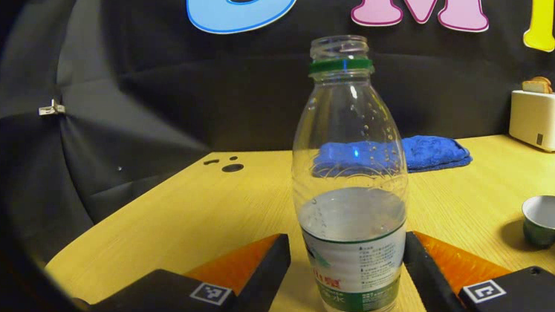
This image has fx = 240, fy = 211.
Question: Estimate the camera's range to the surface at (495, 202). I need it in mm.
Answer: Approx. 244 mm

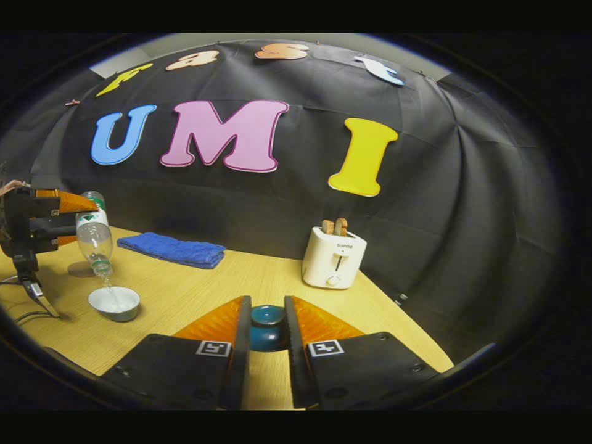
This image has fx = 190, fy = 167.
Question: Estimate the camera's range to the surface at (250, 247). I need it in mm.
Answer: Approx. 574 mm

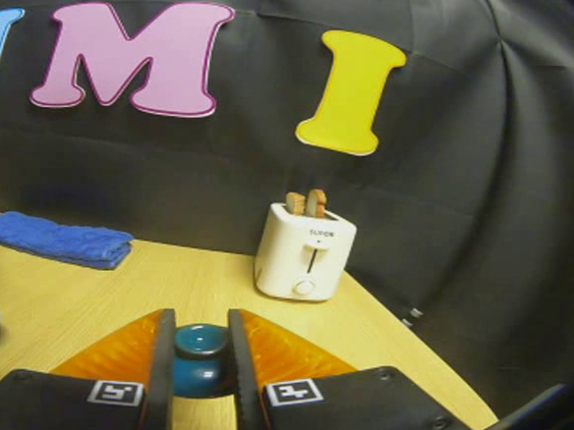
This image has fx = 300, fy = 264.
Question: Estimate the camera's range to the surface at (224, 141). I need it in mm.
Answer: Approx. 511 mm

